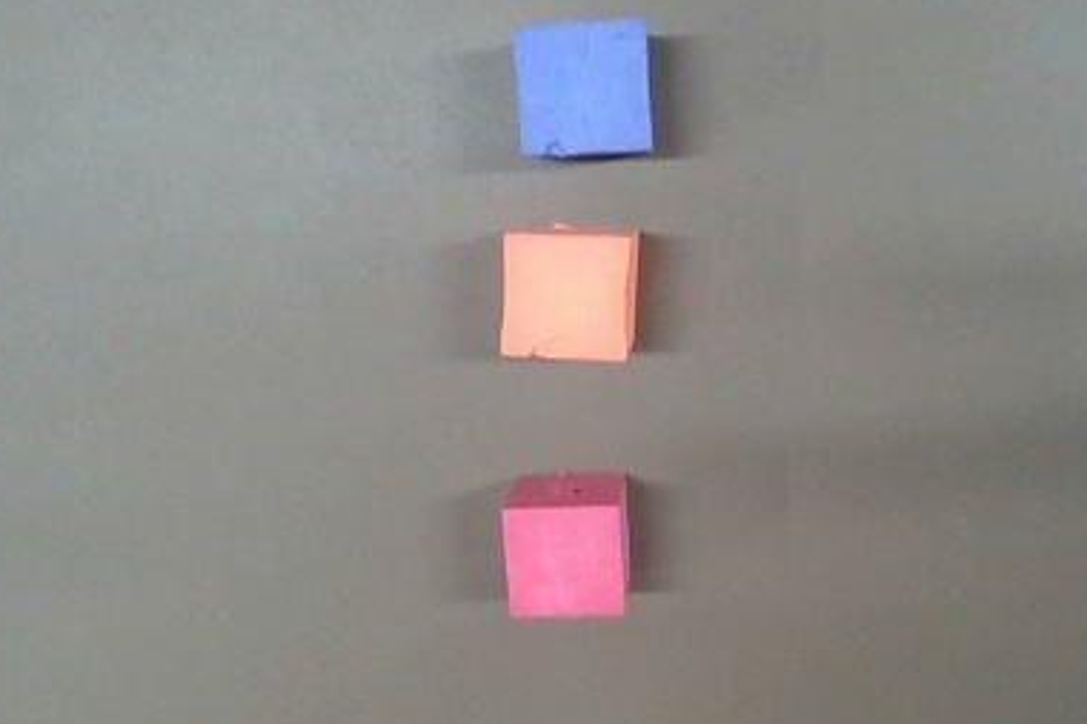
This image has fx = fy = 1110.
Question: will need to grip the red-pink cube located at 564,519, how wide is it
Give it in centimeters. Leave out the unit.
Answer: 6.2

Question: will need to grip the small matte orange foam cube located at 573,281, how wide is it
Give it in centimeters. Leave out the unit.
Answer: 6.4

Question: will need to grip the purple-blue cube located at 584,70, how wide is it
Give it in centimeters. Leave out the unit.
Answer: 6.1

